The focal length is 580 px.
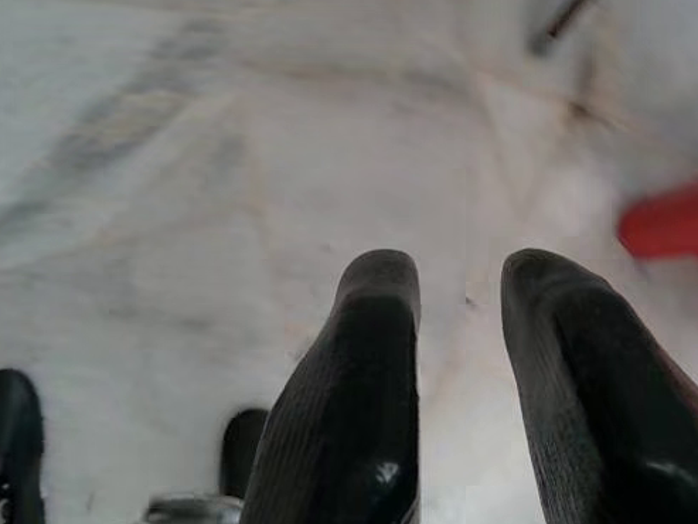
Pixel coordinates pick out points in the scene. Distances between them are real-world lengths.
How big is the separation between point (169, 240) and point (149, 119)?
0.516ft

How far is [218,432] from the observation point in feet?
2.157

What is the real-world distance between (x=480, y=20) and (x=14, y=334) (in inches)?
28.30

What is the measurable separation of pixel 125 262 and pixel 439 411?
1.324 feet

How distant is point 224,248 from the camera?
68.2 cm

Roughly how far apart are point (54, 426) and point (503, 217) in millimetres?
576

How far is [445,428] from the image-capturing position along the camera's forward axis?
670mm

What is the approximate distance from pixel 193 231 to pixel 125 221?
0.079 meters

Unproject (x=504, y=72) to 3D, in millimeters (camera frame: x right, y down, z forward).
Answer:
(217, -264, 777)

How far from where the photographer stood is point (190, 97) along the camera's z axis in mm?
725

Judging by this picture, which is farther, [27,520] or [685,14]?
[685,14]

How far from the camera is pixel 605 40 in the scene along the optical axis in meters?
0.797

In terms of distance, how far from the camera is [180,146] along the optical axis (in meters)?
0.700

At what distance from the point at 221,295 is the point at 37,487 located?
27.1cm

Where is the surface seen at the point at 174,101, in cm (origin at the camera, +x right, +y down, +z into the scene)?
(-21.9, -20.3, 72.0)

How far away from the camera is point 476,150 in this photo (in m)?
0.740

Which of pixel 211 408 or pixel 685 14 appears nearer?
pixel 211 408

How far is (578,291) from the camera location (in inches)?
2.92

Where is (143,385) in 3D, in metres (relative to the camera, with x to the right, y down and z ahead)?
(-0.231, 0.139, 0.662)

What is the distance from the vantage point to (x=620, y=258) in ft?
2.464
